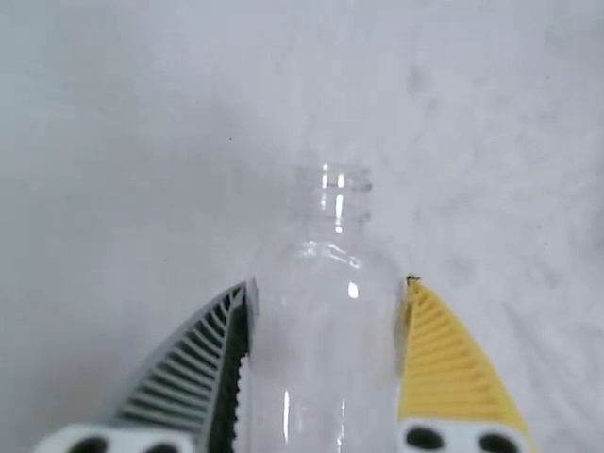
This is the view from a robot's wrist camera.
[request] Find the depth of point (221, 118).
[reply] about 18.5 centimetres
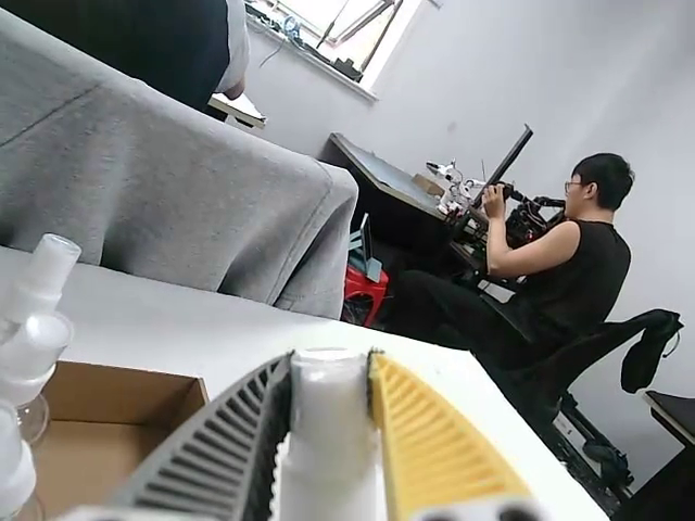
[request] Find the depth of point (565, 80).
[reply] about 286.3 centimetres
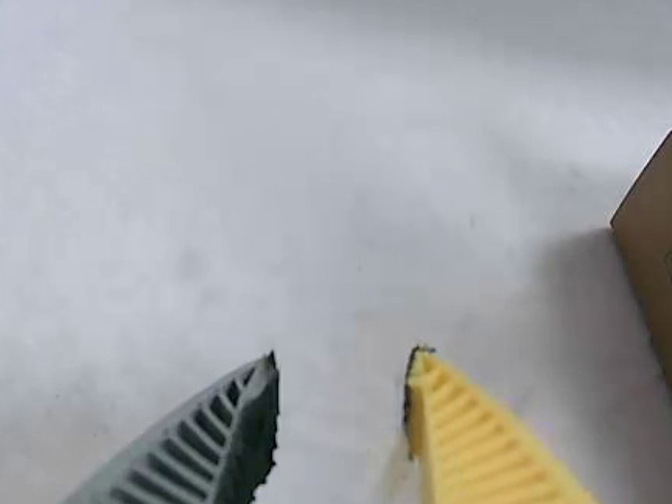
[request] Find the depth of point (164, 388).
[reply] about 19.0 centimetres
